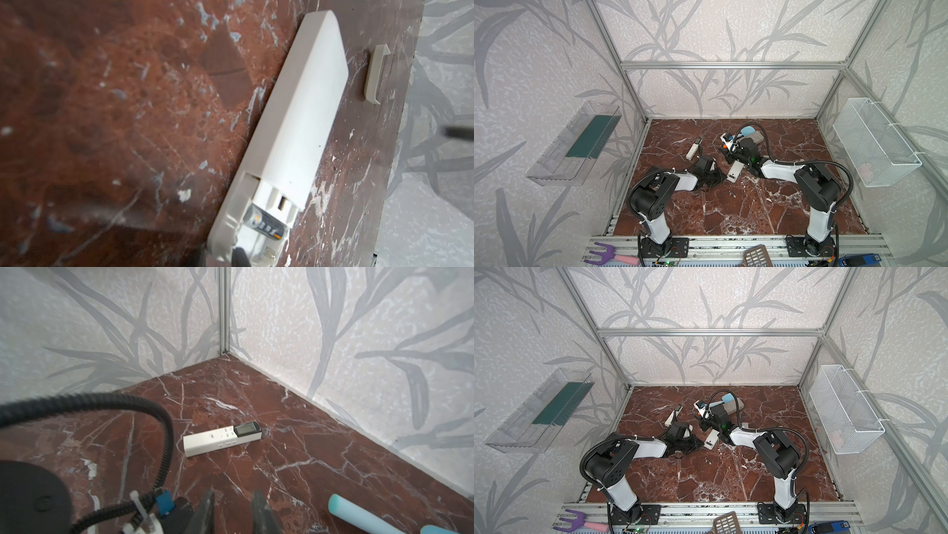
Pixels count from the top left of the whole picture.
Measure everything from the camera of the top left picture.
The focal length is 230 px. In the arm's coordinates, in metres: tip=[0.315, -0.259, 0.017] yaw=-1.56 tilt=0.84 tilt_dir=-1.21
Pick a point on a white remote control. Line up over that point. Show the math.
White remote control: at (292, 138)
Where the gripper would land: (215, 261)
Error right in the picture ≈ 0.039 m
Error up in the picture ≈ 0.044 m
Picture right, in the arm's axes = (cos(yaw), sin(yaw)) = (cos(-1.56), sin(-1.56)) = (0.011, -1.000)
Picture up, in the arm's axes = (-sin(yaw), cos(yaw)) = (1.000, 0.011)
Move = error right × picture right + error up × picture up = 0.039 × (0.011, -1.000) + 0.044 × (1.000, 0.011) = (0.044, -0.039) m
Goal = tip + move = (0.315, -0.259) + (0.044, -0.039) = (0.359, -0.298) m
Length of the move = √(0.044² + (-0.039)²) = 0.059 m
Lined up to begin with (within 0.02 m)? 0.059 ≥ 0.02, so no
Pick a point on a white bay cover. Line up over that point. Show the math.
White bay cover: at (376, 73)
Where the gripper would land: (215, 261)
Error right in the picture ≈ 0.234 m
Error up in the picture ≈ 0.074 m
Picture right, in the arm's axes = (cos(yaw), sin(yaw)) = (cos(-1.56), sin(-1.56)) = (0.011, -1.000)
Picture up, in the arm's axes = (-sin(yaw), cos(yaw)) = (1.000, 0.011)
Move = error right × picture right + error up × picture up = 0.234 × (0.011, -1.000) + 0.074 × (1.000, 0.011) = (0.077, -0.233) m
Goal = tip + move = (0.315, -0.259) + (0.077, -0.233) = (0.392, -0.492) m
Length of the move = √(0.077² + (-0.233)²) = 0.245 m
Lined up to begin with (within 0.02 m)? 0.245 ≥ 0.02, so no
